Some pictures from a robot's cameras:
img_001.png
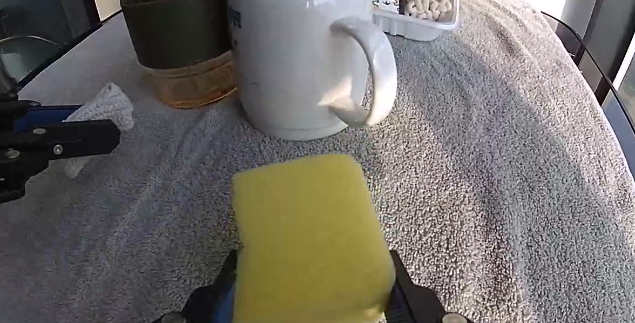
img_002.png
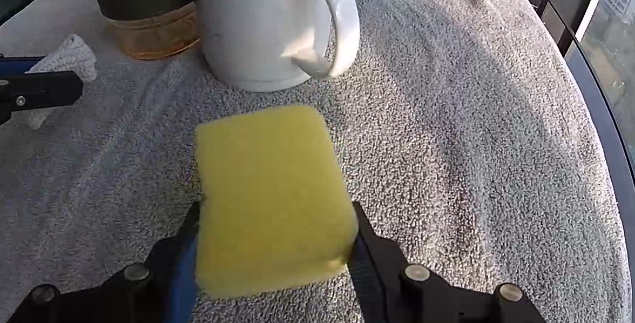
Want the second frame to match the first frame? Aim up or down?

up

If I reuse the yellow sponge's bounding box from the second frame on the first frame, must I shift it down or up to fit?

down

